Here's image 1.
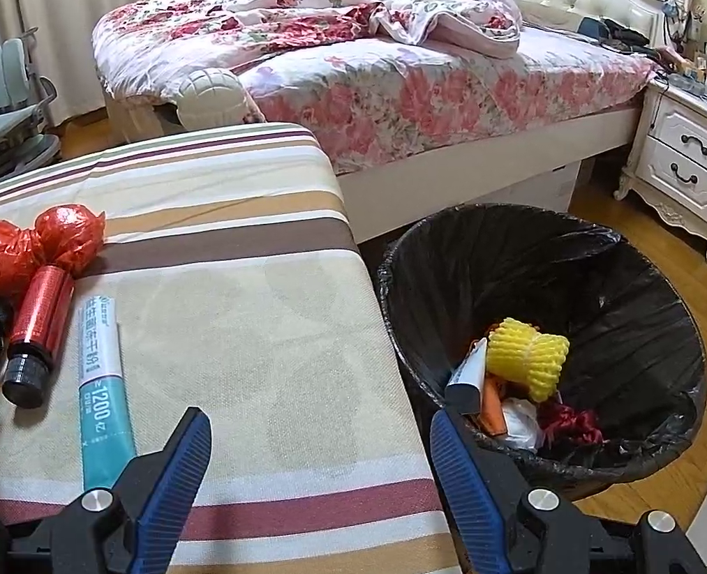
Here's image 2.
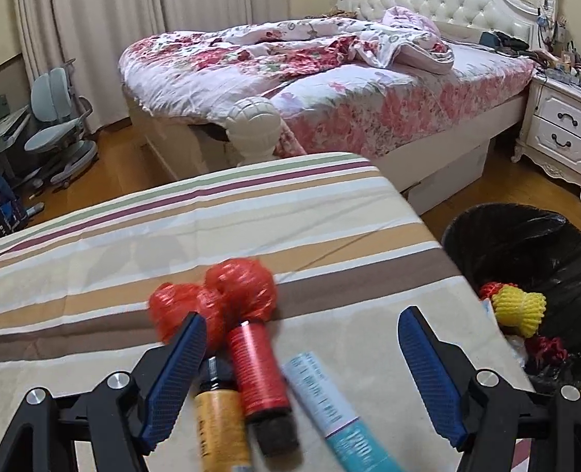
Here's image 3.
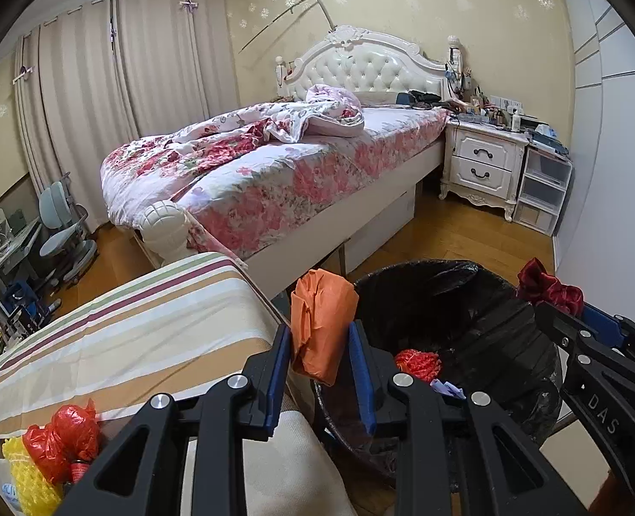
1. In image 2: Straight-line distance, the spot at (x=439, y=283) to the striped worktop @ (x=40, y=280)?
345 millimeters.
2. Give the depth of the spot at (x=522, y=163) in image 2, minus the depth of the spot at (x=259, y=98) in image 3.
-1286 millimeters.
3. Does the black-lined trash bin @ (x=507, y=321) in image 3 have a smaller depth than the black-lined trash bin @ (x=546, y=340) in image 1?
Yes.
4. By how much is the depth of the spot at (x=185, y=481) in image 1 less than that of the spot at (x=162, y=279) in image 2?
133 millimeters.
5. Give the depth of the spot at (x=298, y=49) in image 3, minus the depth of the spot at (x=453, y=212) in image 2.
862 millimeters.
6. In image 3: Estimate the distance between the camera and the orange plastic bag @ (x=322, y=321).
115 millimeters.
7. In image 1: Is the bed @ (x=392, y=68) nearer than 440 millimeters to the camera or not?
No.
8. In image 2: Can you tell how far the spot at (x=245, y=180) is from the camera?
316 millimeters.
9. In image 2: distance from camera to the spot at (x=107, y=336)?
185 millimeters.
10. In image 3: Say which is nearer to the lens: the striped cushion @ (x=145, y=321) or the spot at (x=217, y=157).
The striped cushion @ (x=145, y=321).
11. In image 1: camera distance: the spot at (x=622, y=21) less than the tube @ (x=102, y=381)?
No.
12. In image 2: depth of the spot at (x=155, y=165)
1770 millimeters.
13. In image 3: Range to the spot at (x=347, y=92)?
1210 millimeters.
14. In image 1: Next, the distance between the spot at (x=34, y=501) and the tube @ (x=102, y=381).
55 millimeters.
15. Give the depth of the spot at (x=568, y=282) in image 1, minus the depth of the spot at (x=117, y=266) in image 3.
-1092 millimeters.
